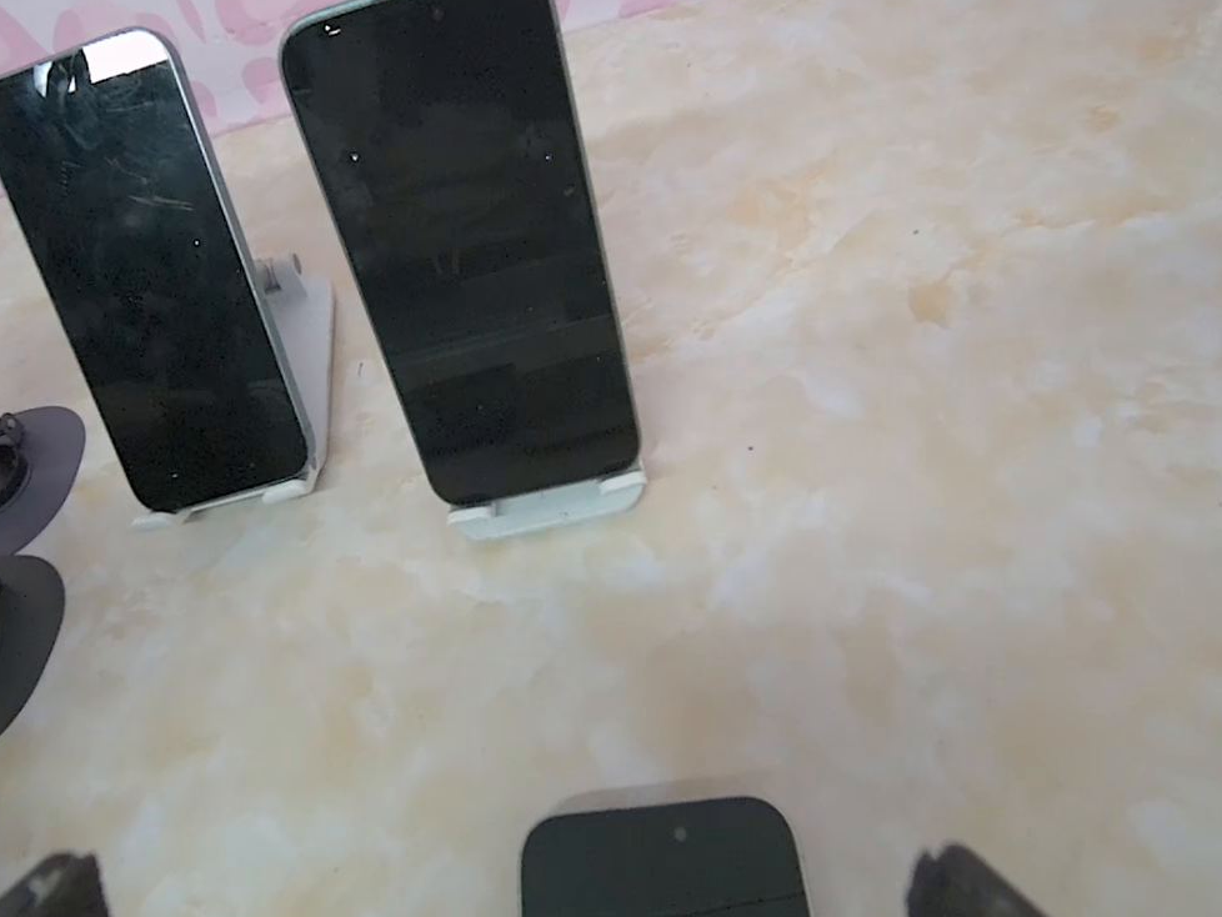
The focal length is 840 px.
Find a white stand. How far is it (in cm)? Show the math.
Position in the image: (576, 502)
Endpoints: (460, 530), (645, 483)
Size in pixels = sqrt((645 - 460)**2 + (530 - 483)**2) = 191 px
Physical size ~ 6.3 cm
Depth = focal length * physical size / size in pixels = 840 * 6.3 / 191 = 27.7 cm
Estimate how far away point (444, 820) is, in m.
0.24
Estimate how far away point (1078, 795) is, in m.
0.20
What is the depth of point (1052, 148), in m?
0.33
